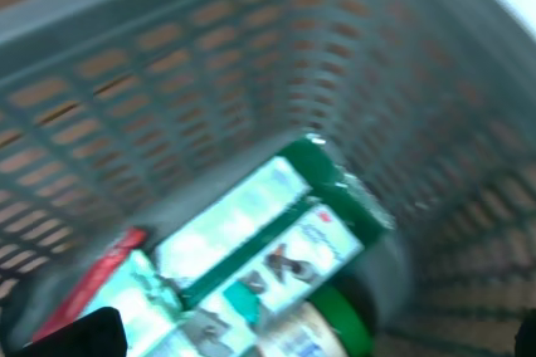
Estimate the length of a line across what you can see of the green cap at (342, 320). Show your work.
Physical span: about 7.0 cm
Edge pixels: (319, 288), (367, 354)
Span in pixels = sqrt((367 - 319)^2 + (354 - 288)^2) = 82 px
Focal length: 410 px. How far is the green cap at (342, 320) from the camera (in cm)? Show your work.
Depth = focal length * physical span / span in pixels = 410 * 7.0 / 82 = 35.0 cm
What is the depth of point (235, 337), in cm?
37.3
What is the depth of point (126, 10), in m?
0.21
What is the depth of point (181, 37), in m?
0.25
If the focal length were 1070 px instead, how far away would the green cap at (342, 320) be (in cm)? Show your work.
Depth = focal length * physical span / span in pixels = 1070 * 7.0 / 82 = 91.3 cm
